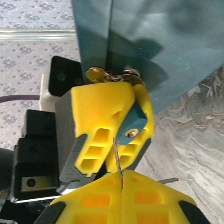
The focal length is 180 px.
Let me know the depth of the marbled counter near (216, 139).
approximately 15.0 centimetres

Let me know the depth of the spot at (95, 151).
approximately 11.3 centimetres

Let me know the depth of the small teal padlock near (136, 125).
approximately 10.4 centimetres

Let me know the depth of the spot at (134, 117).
approximately 10.2 centimetres

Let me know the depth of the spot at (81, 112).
approximately 10.1 centimetres

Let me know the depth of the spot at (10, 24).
approximately 73.9 centimetres

